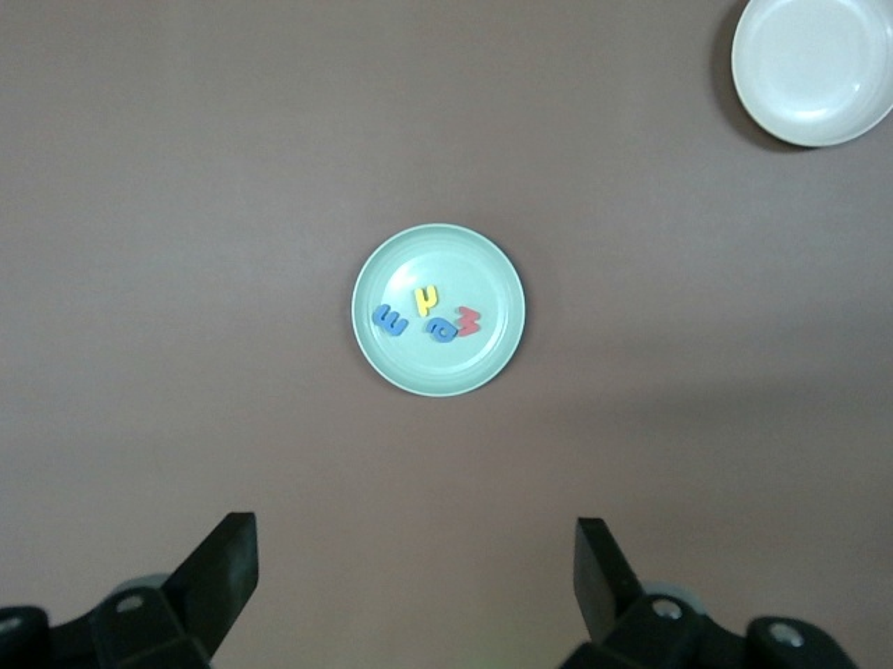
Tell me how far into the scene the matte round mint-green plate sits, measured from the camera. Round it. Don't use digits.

sixty-five centimetres

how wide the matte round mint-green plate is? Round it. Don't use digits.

twenty centimetres

